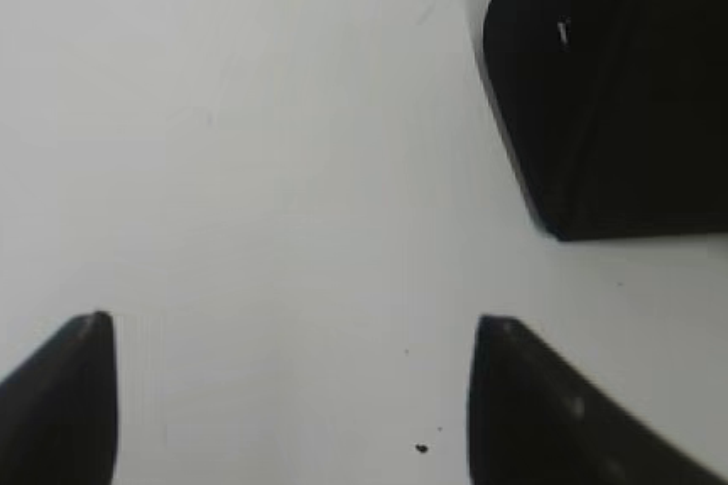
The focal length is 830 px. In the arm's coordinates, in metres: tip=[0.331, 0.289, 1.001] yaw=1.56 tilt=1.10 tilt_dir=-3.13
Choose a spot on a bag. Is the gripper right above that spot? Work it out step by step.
Bag: pixel (646, 29)
Spot straight below the gripper: below the picture
Offset right in the picture ~ 0.137 m
Offset up in the picture ~ 0.194 m
Picture right, in the arm's axes = (cos(yaw), sin(yaw)) = (cos(1.56), sin(1.56)) = (0.011, 1.000)
Picture up, in the arm's axes = (-sin(yaw), cos(yaw)) = (-1.000, 0.011)
Move = offset right * picture right + offset up * picture up = 0.137 * (0.011, 1.000) + 0.194 * (-1.000, 0.011) = (-0.192, 0.139) m
Target = tip + move = (0.331, 0.289) + (-0.192, 0.139) = (0.139, 0.428) m
Length of the move = sqrt((-0.192)**2 + 0.139**2) = 0.237 m
Lined up (within 0.02 m)? 0.237 >= 0.02, so no
